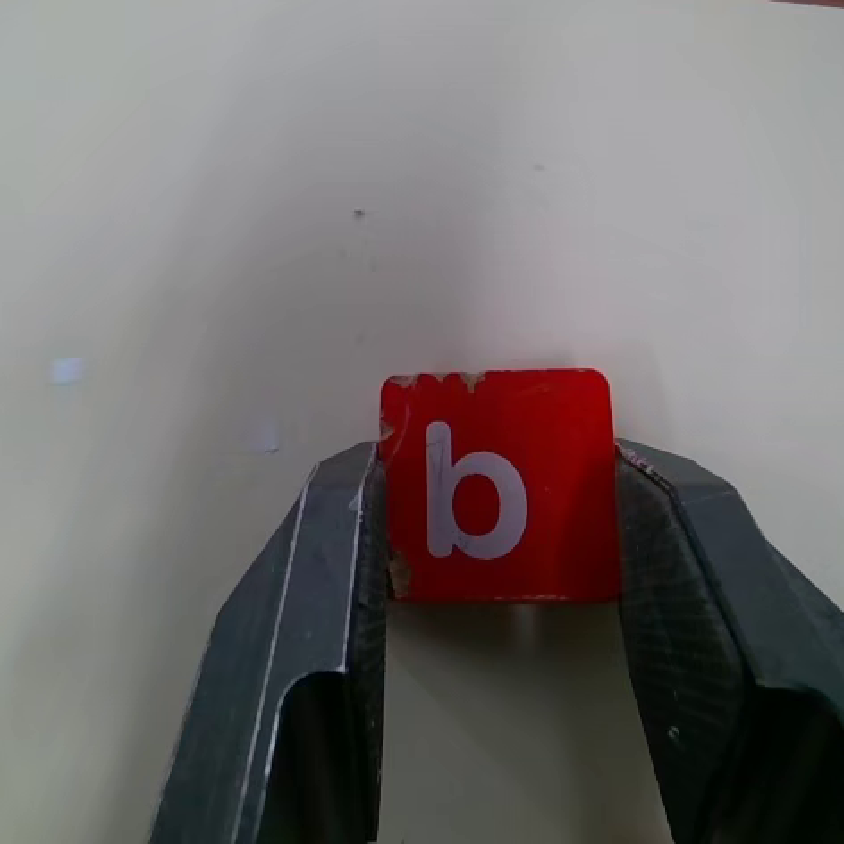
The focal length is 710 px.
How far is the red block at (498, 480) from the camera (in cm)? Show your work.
Physical span ~ 3.1 cm
Opposite edges: (494, 371), (503, 600)
Apparent span = sqrt((503 - 494)**2 + (600 - 371)**2) = 229 px
Depth = focal length * physical span / apparent span = 710 * 3.1 / 229 = 9.6 cm
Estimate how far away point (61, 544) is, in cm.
10.9
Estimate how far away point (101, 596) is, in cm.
10.6
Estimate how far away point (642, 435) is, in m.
0.110
